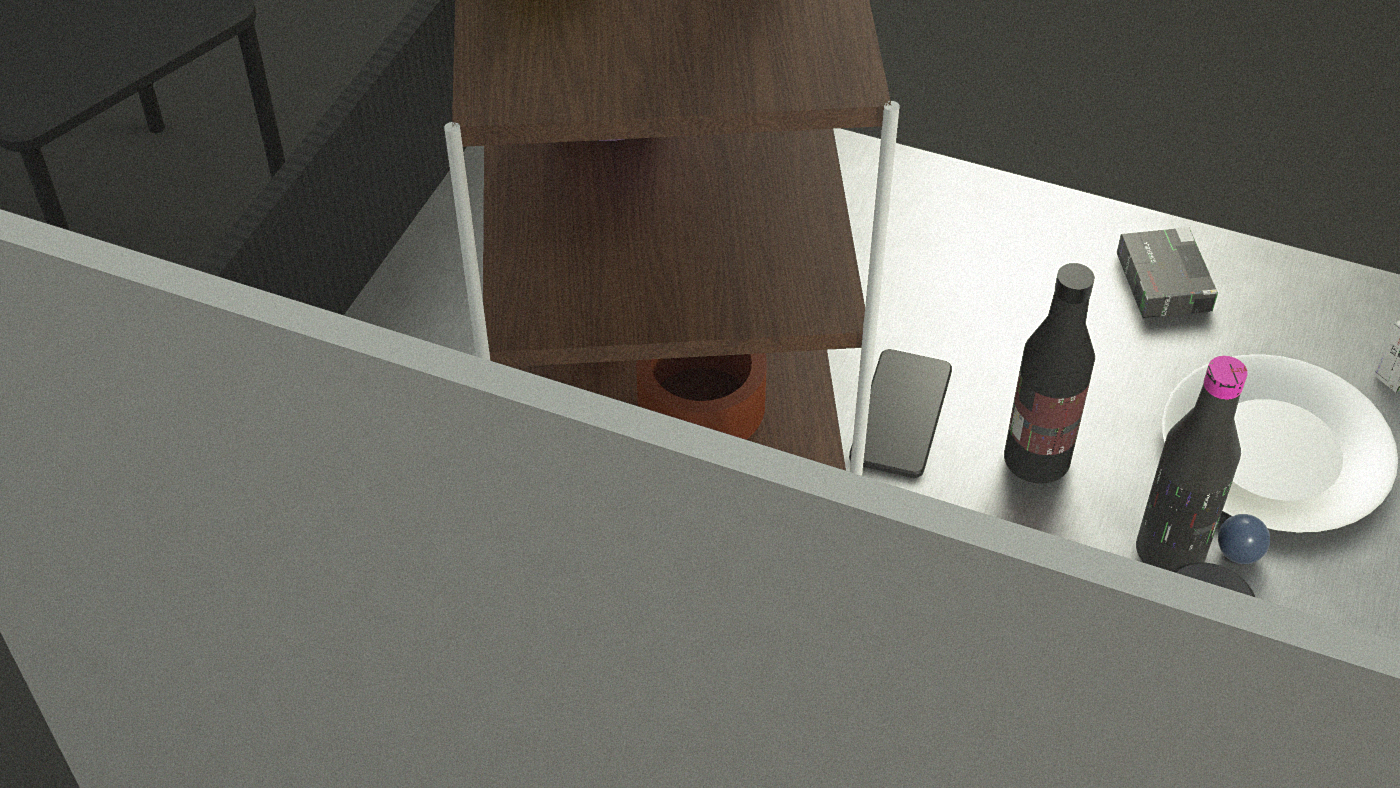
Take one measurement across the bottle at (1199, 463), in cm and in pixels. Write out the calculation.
Real size ~ 5.9 cm
Endpoints: (1162, 451), (1234, 475)
Size in the image = sqrt((1234 - 1162)**2 + (475 - 451)**2) = 76 px
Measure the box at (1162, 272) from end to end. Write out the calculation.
Real size ~ 7.7 cm
Endpoints: (1126, 276), (1206, 268)
Size in the image = sqrt((1206 - 1126)**2 + (276 - 268)**2) = 80 px
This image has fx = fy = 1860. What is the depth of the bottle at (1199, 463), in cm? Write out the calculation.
Depth = focal length * real size / size in the image = 1860 * 5.9 / 76 = 144.4 cm
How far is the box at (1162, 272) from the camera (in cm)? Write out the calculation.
Depth = focal length * real size / size in the image = 1860 * 7.7 / 80 = 179.0 cm
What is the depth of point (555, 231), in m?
1.29
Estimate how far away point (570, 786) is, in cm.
124.2
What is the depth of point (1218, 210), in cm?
315.4
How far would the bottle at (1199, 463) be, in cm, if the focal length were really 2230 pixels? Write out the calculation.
Depth = focal length * real size / size in the image = 2230 * 5.9 / 76 = 173.1 cm
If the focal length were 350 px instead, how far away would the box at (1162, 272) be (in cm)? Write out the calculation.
Depth = focal length * real size / size in the image = 350 * 7.7 / 80 = 33.7 cm
